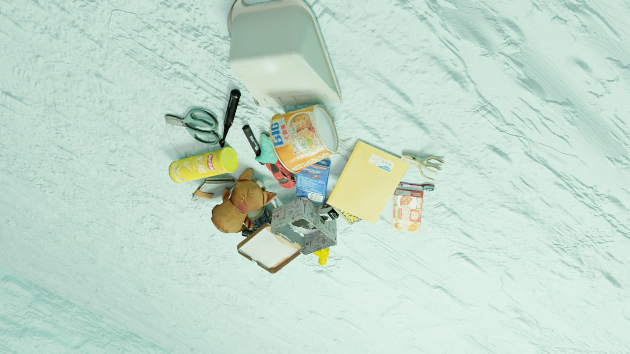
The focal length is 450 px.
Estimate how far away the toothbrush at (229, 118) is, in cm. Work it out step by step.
Edges: (236, 89), (223, 147)
Physical size across the view ≈ 15.5 cm
Apparent size = sqrt((236 - 223)^2 + (147 - 89)^2) = 59 px
Depth = focal length * physical size / apparent size = 450 * 15.5 / 59 = 118.2 cm
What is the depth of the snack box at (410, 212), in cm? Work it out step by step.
Edges: (408, 189), (408, 232)
Physical size across the view ≈ 11.6 cm
Apparent size = 232 - 189 = 43 px
Depth = focal length * physical size / apparent size = 450 * 11.6 / 43 = 121.4 cm
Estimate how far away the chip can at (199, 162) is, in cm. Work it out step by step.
Edges: (169, 174), (238, 157)
Physical size across the view ≈ 20.3 cm
Apparent size = sqrt((238 - 169)^2 + (174 - 157)^2) = 71 px
Depth = focal length * physical size / apparent size = 450 * 20.3 / 71 = 128.7 cm
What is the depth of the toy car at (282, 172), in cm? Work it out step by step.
Edges: (270, 163), (288, 188)
Physical size across the view ≈ 8.8 cm
Apparent size = sqrt((288 - 270)^2 + (188 - 163)^2) = 31 px
Depth = focal length * physical size / apparent size = 450 * 8.8 / 31 = 127.7 cm
